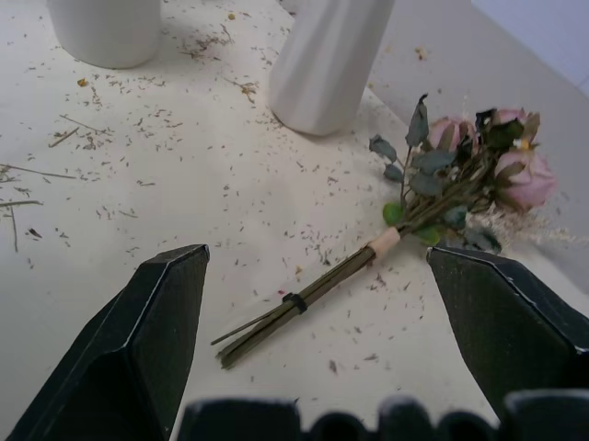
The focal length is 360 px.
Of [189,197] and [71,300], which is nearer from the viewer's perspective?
[71,300]

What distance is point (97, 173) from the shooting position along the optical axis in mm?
240

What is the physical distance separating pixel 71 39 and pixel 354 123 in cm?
25.0

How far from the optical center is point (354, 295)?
0.832 ft

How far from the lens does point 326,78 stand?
0.950ft

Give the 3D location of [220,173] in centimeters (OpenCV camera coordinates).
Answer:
(-5.2, -3.6, 27.4)

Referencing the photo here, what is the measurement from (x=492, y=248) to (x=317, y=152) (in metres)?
0.168

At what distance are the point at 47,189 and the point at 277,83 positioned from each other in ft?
0.631

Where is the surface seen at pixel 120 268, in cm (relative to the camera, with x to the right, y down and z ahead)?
(-9.9, 2.8, 21.1)

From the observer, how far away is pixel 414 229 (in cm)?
28.8

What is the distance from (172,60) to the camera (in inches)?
12.70

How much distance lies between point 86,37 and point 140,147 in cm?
9.4

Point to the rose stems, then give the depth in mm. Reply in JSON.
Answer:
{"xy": [306, 296], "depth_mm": 233}

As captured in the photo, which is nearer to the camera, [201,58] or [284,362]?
[284,362]

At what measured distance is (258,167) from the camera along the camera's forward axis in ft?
0.949

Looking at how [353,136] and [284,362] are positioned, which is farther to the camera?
[353,136]

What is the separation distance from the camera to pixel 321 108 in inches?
12.14

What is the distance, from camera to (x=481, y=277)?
80mm
